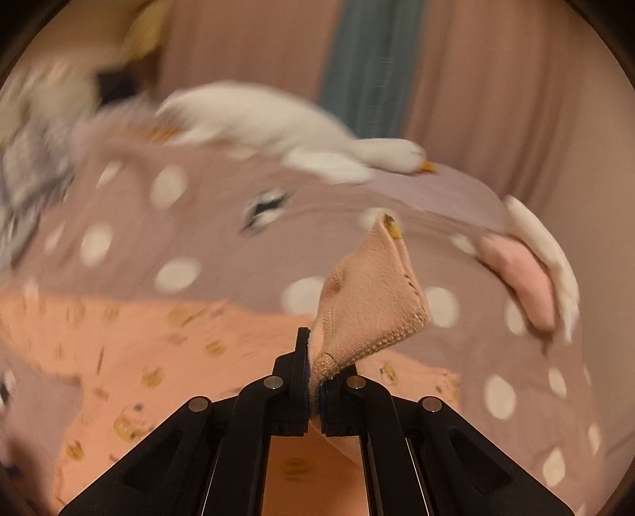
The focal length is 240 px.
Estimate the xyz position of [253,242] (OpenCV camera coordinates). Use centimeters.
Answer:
(-10.7, -5.0, 39.6)

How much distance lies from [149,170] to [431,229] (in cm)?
58.0

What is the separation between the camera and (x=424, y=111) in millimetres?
855

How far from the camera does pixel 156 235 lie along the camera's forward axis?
361 mm

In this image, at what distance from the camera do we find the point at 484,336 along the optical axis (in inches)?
13.29

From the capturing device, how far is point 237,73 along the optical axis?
85.7cm

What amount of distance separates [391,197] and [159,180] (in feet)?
1.686

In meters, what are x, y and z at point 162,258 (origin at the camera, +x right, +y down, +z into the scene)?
(-0.259, -0.024, 0.349)

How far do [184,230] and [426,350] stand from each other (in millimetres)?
437

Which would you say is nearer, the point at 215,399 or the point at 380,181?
the point at 215,399

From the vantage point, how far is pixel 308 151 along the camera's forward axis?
0.537 meters

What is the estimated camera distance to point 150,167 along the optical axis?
1.168 feet

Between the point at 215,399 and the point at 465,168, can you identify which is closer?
the point at 215,399

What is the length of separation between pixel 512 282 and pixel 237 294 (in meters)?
0.486

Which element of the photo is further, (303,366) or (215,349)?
(215,349)

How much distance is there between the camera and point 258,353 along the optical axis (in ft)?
0.889

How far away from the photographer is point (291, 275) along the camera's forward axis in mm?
370
